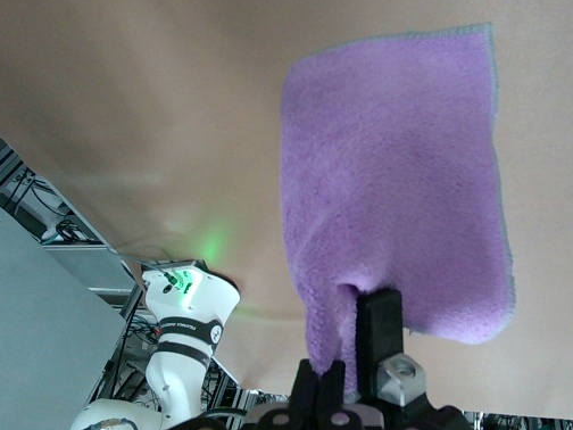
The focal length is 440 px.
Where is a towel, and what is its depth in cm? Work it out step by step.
Pixel: (392, 203)
Opposite edges: (283, 219), (501, 200)
Apparent size = sqrt((501 - 283)**2 + (219 - 200)**2) = 219 px
True size ~ 9.4 cm
Distance from the camera = focal length * true size / apparent size = 440 * 9.4 / 219 = 18.9 cm
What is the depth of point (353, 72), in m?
0.201
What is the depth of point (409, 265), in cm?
18.0
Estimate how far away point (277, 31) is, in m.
0.499
